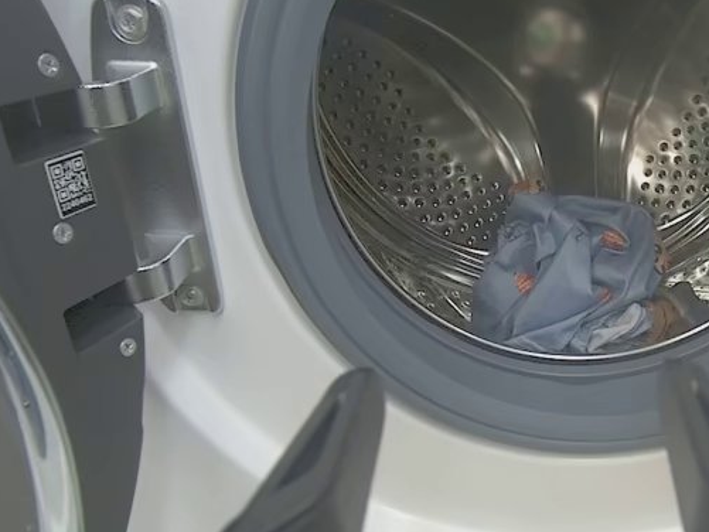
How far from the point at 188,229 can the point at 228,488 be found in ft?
0.463

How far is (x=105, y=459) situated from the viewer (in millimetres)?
296

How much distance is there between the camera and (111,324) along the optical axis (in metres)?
0.290

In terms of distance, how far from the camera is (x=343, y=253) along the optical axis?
0.332 metres

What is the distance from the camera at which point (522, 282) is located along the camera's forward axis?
0.447 metres

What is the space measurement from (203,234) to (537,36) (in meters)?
0.347

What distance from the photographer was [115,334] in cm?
28.8

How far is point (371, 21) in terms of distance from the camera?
1.817 ft

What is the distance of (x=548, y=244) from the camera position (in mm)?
434

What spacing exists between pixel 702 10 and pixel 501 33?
162 millimetres

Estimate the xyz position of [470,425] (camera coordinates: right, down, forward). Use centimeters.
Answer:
(6.0, 8.3, 35.7)

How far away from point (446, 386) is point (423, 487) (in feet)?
0.206

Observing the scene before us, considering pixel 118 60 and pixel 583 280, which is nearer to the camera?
pixel 118 60

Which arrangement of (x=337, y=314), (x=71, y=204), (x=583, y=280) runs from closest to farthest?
(x=71, y=204) → (x=337, y=314) → (x=583, y=280)

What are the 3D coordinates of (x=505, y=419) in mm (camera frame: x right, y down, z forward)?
(79, 81, 357)

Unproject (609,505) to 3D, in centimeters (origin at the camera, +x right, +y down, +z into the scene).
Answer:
(14.1, 13.7, 36.9)

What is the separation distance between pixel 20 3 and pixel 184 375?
0.607 feet

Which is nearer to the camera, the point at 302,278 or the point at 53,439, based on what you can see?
the point at 53,439

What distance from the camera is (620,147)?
1.827 feet

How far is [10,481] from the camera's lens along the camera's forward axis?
193mm

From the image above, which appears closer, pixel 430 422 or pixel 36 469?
pixel 36 469

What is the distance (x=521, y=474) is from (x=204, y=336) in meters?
0.178

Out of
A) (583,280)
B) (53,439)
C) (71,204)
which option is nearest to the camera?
(53,439)
